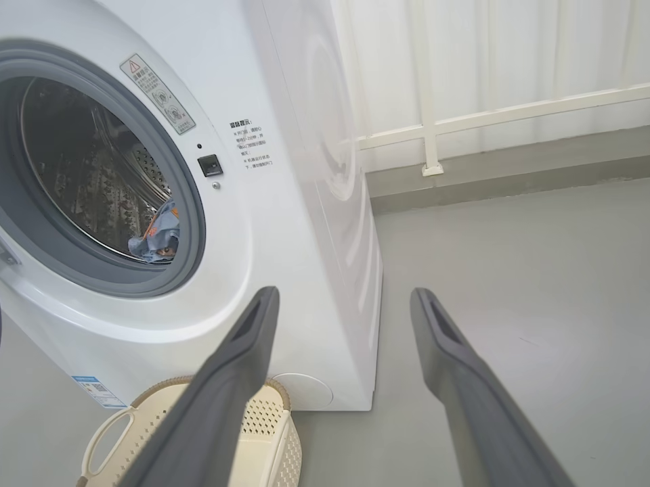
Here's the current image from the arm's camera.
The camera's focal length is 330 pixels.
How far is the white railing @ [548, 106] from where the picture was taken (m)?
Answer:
1.094
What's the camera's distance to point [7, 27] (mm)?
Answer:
333
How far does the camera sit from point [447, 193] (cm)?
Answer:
115.0
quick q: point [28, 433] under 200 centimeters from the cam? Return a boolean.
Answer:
True
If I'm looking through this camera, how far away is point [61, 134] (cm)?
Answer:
61.6
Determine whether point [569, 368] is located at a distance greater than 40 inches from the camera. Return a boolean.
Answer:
False
